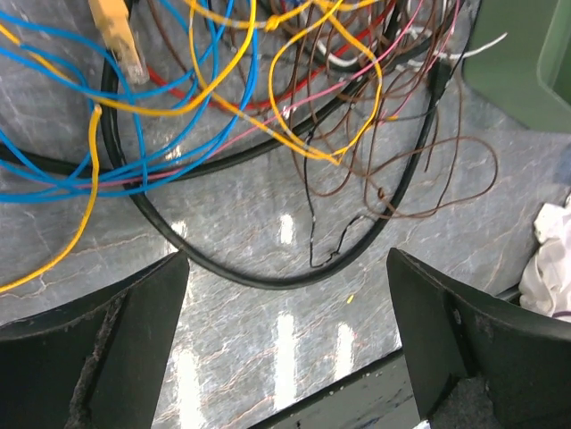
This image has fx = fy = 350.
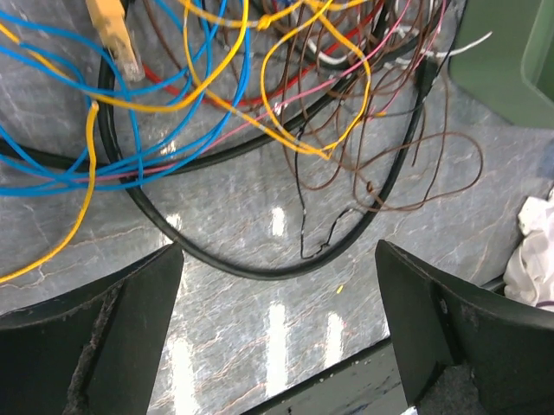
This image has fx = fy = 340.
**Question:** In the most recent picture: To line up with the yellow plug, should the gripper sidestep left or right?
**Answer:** left

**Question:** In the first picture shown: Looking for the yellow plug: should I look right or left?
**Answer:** left

